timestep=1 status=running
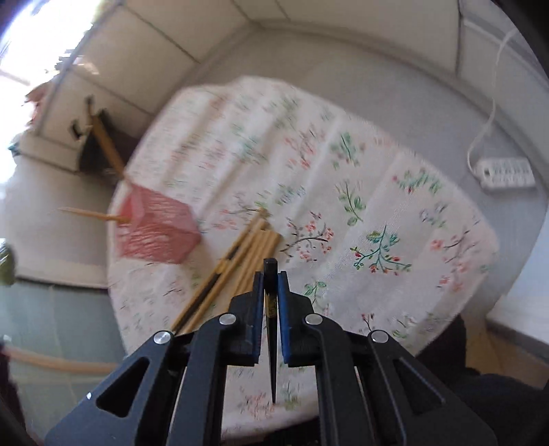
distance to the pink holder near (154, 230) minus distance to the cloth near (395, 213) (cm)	5.3
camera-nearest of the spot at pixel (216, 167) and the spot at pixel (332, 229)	spot at pixel (332, 229)
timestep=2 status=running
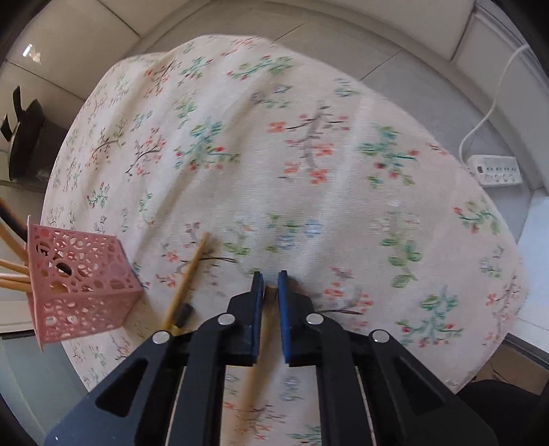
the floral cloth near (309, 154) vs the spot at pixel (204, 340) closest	spot at pixel (204, 340)
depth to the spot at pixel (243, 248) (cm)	13.0
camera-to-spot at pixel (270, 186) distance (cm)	12.8
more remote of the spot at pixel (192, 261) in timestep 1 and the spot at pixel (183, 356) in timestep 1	spot at pixel (192, 261) in timestep 1
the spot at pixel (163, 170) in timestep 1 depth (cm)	35.7
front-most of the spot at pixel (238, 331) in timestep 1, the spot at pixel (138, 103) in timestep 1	spot at pixel (238, 331) in timestep 1
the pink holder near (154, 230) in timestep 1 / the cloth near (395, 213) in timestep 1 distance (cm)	25.5
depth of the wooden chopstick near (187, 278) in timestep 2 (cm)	13.7
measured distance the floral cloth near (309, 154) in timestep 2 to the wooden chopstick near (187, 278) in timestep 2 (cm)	11.5
